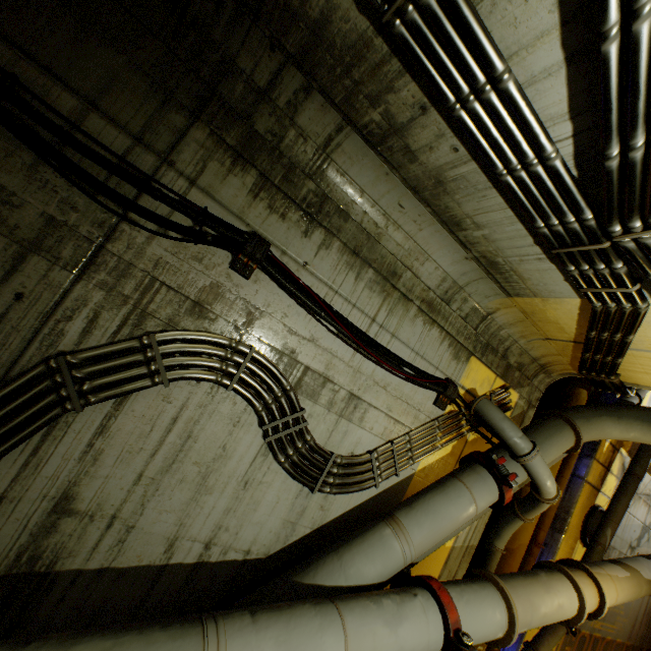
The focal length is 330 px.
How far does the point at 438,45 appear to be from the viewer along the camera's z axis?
184 cm

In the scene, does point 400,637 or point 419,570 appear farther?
point 419,570

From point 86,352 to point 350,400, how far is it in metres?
2.46

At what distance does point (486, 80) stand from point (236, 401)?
9.83 feet

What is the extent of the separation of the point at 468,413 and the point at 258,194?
3.78 metres

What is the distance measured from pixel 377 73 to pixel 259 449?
10.7 feet

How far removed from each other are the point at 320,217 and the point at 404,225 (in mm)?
962

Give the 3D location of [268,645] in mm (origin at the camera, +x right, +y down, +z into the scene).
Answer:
(-380, 2117, 2154)

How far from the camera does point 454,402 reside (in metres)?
4.26

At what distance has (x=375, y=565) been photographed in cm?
307

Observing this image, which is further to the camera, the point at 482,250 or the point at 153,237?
the point at 482,250

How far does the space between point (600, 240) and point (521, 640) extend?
7176 millimetres

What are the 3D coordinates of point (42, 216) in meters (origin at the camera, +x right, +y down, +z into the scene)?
(-2.00, -0.77, 2.29)

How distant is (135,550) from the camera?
2.77 metres

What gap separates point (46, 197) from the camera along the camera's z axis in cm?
229

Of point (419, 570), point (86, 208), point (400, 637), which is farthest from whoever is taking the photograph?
point (419, 570)

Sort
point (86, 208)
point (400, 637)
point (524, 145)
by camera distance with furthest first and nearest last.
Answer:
point (400, 637) → point (86, 208) → point (524, 145)

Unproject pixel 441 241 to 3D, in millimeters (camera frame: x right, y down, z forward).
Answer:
(1303, -939, 3641)

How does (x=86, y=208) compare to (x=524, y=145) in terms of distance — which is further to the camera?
(x=86, y=208)

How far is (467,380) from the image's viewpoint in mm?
4461

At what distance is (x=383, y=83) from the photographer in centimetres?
233

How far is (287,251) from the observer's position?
3131 millimetres

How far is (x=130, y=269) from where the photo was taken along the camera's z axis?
256 cm
